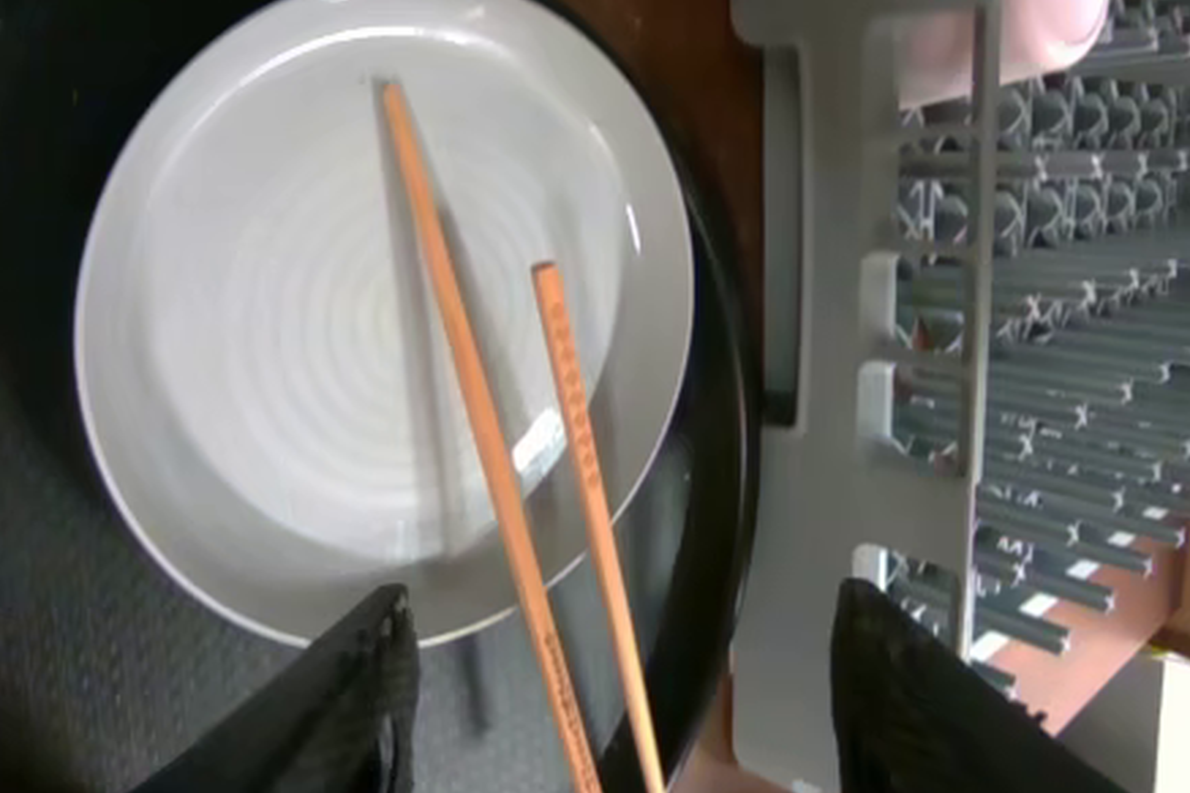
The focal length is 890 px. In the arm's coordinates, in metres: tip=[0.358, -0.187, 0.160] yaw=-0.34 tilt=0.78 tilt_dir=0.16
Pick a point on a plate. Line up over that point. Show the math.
Plate: pixel (268, 393)
Going straight down, the gripper lands at: (190, 390)
Error right in the image ≈ 0.019 m
Error up in the image ≈ -0.004 m
Image right, in the arm's axes = (cos(yaw), sin(yaw)) = (cos(-0.34), sin(-0.34)) = (0.943, -0.333)
Image up, in the arm's axes = (-sin(yaw), cos(yaw)) = (0.333, 0.943)
Move = error right × image right + error up × image up = 0.019 × (0.943, -0.333) + (-0.004) × (0.333, 0.943) = (0.017, -0.010) m
Goal = tip + move = (0.358, -0.187) + (0.017, -0.010) = (0.375, -0.197) m
Length of the move = √(0.017² + (-0.010)²) = 0.01972 m
Lined up already (within 0.02 m)? 0.01972 < 0.02, so yes
